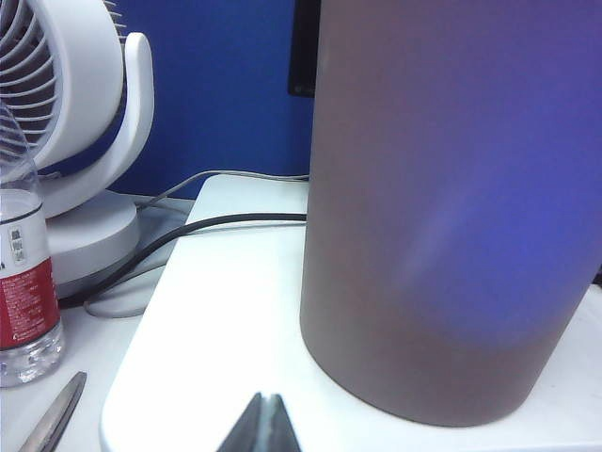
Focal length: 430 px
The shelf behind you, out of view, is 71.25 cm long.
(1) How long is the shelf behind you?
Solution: 71.25 cm
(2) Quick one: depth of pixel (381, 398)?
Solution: about 24.6 cm
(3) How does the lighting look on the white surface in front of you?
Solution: It is very bright and looks washed out.
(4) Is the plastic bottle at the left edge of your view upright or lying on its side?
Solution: Upright
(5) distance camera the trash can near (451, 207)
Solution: about 18.6 cm
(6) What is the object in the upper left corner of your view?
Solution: A white fan
